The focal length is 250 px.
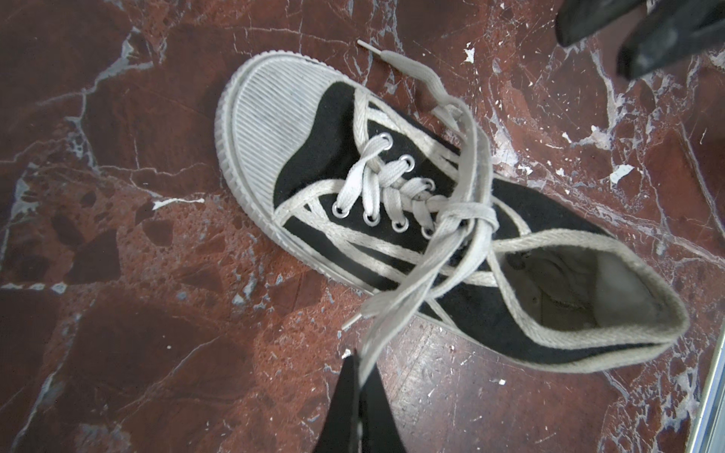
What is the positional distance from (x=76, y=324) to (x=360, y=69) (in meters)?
0.216

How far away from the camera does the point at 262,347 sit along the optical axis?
15.2 centimetres

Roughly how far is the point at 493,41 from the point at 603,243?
0.533 ft

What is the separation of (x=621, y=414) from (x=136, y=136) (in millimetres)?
384

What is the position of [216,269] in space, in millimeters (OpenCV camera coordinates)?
(-85, 24, 150)

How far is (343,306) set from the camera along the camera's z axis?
163 millimetres

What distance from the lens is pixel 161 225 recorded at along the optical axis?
146 millimetres

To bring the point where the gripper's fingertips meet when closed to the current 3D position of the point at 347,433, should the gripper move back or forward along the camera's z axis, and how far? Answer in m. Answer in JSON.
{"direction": "back", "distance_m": 0.033}

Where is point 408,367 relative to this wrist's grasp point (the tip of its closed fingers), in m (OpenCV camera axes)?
(0.032, 0.037, 0.074)

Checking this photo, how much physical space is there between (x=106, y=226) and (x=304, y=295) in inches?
4.50

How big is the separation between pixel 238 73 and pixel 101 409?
0.179 meters

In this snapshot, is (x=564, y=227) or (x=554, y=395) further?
(x=554, y=395)

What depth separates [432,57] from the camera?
0.186 meters

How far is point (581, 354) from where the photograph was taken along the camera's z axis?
11.2cm

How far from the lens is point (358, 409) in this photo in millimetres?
70

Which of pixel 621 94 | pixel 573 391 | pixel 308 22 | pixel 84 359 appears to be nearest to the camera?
pixel 84 359

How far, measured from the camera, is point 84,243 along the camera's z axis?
138 mm

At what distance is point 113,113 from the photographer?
145 millimetres

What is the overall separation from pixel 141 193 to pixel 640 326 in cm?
25.6

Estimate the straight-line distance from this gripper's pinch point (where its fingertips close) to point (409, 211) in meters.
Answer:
0.067

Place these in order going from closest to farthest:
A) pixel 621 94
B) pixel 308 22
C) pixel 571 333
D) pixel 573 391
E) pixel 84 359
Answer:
pixel 571 333 < pixel 84 359 < pixel 308 22 < pixel 573 391 < pixel 621 94

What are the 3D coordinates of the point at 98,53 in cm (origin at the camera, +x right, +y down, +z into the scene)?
(-15.0, -9.2, 14.5)

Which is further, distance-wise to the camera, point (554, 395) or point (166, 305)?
point (554, 395)

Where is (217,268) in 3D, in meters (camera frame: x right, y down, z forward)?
(-0.084, 0.024, 0.150)

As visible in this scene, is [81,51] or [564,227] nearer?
[564,227]

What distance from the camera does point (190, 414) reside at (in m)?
0.143

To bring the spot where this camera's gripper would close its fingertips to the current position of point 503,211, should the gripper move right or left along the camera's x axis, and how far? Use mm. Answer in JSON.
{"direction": "right", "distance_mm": 65}
